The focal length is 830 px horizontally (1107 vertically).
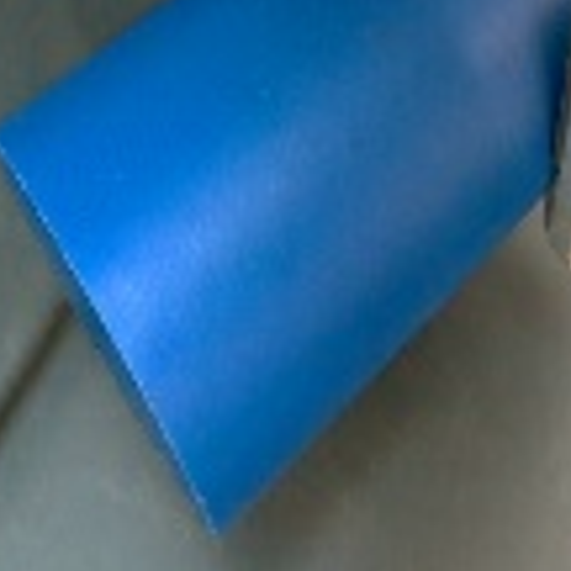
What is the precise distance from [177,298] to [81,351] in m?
0.049

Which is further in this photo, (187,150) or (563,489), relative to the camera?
(563,489)

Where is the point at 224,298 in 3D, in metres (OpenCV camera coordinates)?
(-0.008, 0.001, 0.121)

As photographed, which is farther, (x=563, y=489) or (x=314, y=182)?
(x=563, y=489)

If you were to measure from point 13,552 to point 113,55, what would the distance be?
6.4cm

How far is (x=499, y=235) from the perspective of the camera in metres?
0.145

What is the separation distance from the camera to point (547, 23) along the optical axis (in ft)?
0.446

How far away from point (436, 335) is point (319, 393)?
0.122ft

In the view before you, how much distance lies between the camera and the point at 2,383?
6.03 inches

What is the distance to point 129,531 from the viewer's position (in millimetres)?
147

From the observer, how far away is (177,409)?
121 millimetres

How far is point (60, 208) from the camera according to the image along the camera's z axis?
12.1cm

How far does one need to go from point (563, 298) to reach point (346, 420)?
0.048m

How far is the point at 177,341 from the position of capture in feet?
0.393

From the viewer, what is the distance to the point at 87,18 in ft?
0.544

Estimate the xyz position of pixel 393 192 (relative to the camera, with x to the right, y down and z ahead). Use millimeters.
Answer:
(17, -11, 128)

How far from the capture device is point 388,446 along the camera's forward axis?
0.494 ft

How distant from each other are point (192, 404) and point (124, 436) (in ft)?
0.124

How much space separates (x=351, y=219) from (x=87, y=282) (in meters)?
0.038

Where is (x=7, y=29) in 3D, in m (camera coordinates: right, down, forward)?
(-0.049, -0.035, 0.156)
